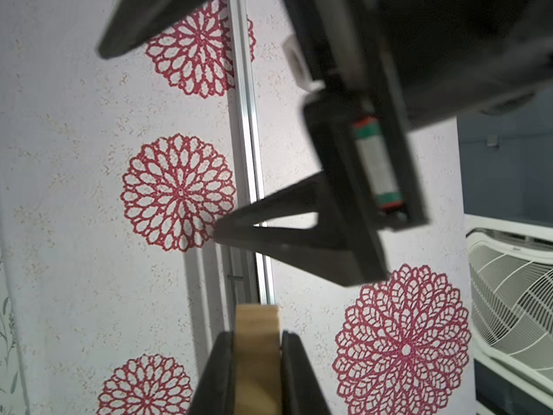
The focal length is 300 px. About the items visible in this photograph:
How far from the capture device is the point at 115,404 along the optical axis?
56.1 centimetres

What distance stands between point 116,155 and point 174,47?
21.4cm

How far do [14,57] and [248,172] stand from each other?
0.43 metres

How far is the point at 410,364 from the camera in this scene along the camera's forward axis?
75.2 cm

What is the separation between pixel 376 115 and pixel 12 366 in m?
0.60

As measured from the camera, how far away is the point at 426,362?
30.17 inches

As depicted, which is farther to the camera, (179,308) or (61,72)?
(179,308)

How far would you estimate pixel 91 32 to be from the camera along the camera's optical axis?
1.539ft

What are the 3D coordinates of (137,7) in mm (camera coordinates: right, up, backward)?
(-47, 63, -91)

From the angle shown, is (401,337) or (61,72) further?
(401,337)

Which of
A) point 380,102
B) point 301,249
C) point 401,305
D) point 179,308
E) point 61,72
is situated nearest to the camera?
point 380,102

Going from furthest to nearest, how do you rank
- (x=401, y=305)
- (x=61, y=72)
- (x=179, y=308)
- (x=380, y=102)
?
(x=401, y=305) > (x=179, y=308) > (x=61, y=72) > (x=380, y=102)

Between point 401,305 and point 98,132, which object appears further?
point 401,305

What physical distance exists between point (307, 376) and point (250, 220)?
3.91 inches

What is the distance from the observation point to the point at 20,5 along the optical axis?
43.2 cm

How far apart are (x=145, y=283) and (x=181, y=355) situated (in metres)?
0.15

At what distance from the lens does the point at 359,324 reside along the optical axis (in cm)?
69.8

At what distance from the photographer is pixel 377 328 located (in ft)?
2.35

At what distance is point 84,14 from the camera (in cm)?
46.2

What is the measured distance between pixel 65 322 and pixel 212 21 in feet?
1.89

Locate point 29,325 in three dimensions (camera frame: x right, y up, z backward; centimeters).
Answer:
(-42.0, -18.6, -49.4)

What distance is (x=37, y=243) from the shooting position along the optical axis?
48.5 centimetres

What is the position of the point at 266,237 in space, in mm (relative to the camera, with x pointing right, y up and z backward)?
(-5, -13, -141)
